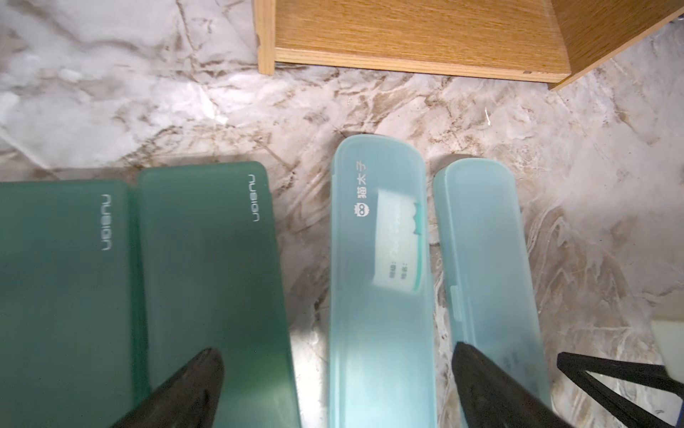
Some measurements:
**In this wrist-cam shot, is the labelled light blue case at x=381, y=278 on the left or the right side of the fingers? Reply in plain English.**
Right, as far as I can tell.

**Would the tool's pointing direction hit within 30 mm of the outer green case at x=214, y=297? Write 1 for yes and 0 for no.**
0

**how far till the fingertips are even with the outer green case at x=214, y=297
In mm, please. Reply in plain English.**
36 mm or so.

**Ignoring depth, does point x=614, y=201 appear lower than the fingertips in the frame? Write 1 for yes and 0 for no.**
0.

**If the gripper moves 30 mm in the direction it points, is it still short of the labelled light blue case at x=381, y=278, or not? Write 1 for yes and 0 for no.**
1

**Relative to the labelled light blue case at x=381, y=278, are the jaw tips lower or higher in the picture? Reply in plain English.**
The jaw tips are lower in the picture.

